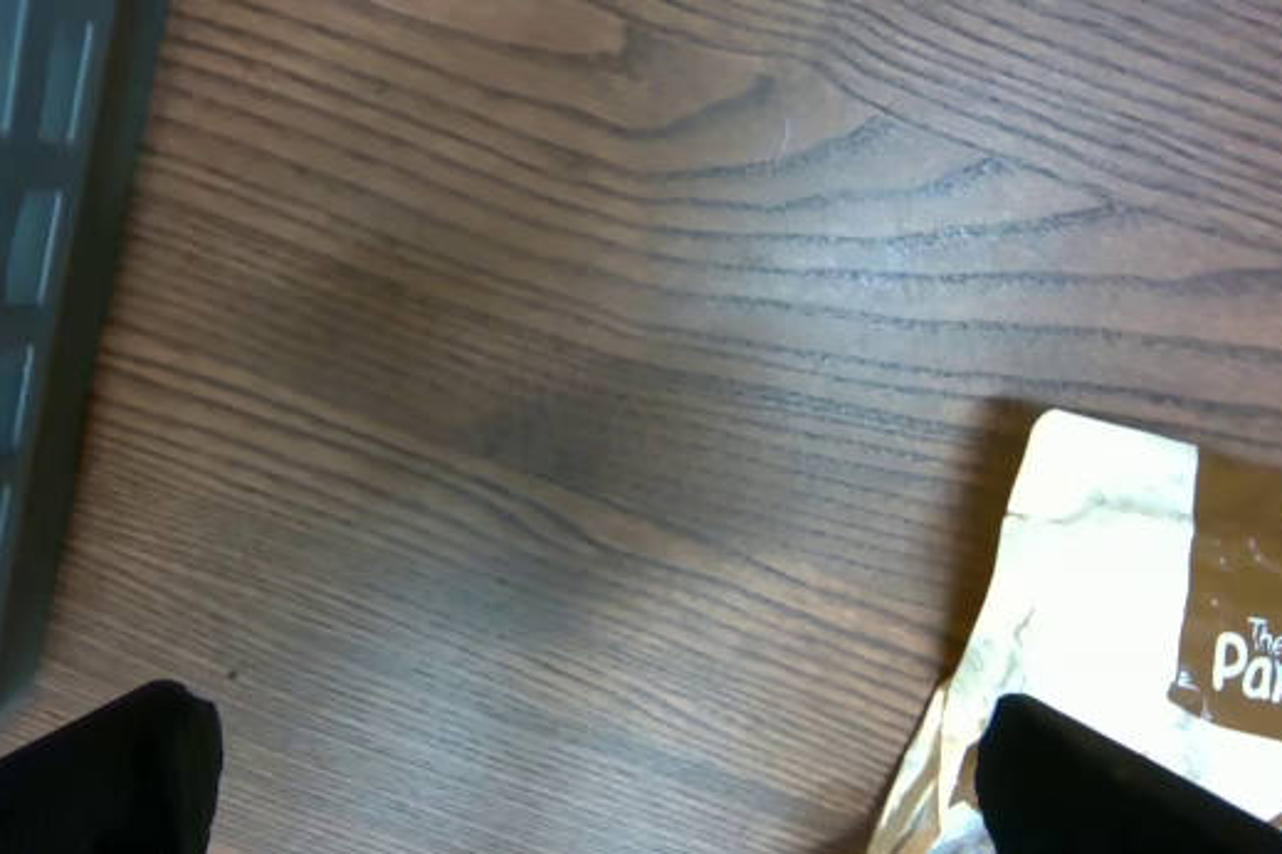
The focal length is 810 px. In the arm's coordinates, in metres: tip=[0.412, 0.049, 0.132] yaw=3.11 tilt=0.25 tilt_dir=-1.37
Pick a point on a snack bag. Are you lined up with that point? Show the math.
Snack bag: pixel (1177, 618)
Spot straight below the gripper: (617, 460)
Offset right in the image ≈ 0.149 m
Offset up in the image ≈ -0.034 m
Image right, in the arm's axes = (cos(yaw), sin(yaw)) = (cos(3.11), sin(3.11)) = (-1.000, 0.032)
Image up, in the arm's axes = (-sin(yaw), cos(yaw)) = (-0.032, -1.000)
Move = offset right · image right + offset up · image up = 0.149 · (-1.000, 0.032) + (-0.034) · (-0.032, -1.000) = (-0.148, 0.039) m
New position = tip + move = (0.412, 0.049) + (-0.148, 0.039) = (0.264, 0.088) m
Distance to move = √((-0.148)² + 0.039²) = 0.153 m
Lined up (within 0.02 m)? 0.153 ≥ 0.02, so no
